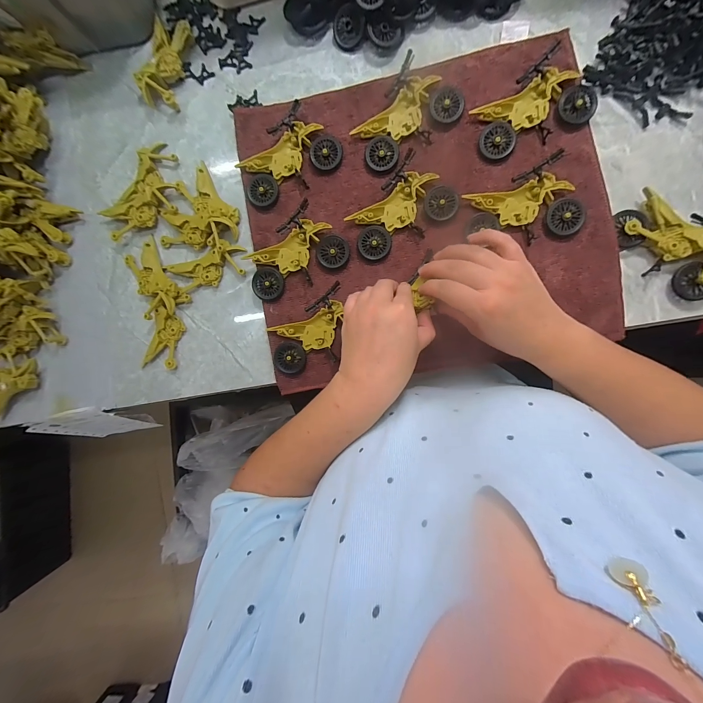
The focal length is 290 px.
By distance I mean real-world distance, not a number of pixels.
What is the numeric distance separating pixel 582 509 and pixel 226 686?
0.23m

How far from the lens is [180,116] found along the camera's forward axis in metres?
0.37

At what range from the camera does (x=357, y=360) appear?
0.841 feet

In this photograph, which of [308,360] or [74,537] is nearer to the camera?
[308,360]

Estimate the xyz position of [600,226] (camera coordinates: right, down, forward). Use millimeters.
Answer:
(261, -131, 309)

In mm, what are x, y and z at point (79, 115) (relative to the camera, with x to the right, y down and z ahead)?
(-353, -307, 383)

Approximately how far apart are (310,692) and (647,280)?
44.8cm

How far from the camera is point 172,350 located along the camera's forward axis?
0.37m

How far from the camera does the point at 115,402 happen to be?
39.3cm

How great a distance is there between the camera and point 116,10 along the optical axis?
341 millimetres

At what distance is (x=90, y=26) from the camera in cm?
34.6

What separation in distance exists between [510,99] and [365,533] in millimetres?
435

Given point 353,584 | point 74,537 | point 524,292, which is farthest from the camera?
point 74,537

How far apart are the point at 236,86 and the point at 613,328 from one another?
0.52m

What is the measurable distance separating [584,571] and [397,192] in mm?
346

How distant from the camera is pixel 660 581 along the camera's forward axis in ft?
0.47

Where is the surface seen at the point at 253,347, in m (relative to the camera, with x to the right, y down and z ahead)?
(-0.121, -0.005, 0.363)

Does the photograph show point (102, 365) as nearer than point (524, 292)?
No

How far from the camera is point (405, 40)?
342mm

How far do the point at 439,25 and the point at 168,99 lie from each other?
32.6cm

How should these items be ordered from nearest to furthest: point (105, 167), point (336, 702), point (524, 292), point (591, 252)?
point (336, 702) < point (524, 292) < point (591, 252) < point (105, 167)

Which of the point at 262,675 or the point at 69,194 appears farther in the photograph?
the point at 69,194

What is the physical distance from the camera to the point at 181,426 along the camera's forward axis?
89.4 centimetres
